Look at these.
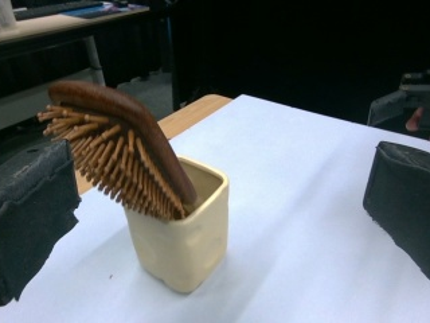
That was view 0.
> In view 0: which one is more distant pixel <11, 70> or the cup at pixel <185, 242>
Pixel <11, 70>
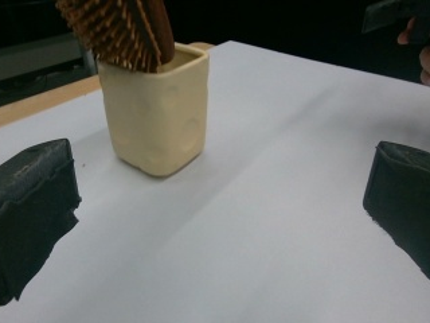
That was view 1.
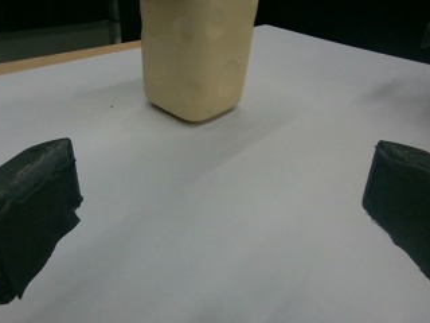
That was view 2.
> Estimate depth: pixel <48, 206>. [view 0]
About 7.2cm
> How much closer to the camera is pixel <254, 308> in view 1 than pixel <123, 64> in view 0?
211.7cm
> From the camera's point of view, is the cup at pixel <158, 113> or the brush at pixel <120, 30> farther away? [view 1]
The cup
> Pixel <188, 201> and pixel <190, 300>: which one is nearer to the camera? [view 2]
Pixel <190, 300>
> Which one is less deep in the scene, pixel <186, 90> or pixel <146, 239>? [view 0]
Pixel <146, 239>
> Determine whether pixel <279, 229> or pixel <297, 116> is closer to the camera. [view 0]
Pixel <279, 229>
